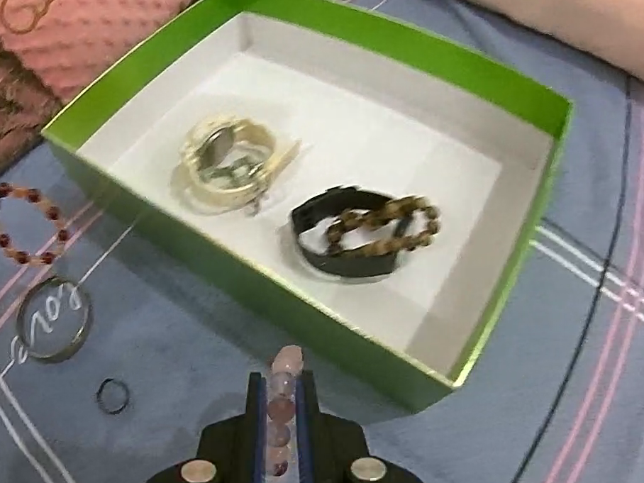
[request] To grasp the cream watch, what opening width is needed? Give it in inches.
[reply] 2.3 inches
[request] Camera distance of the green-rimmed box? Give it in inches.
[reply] 12.1 inches
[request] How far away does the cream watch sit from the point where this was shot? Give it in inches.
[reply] 11.6 inches
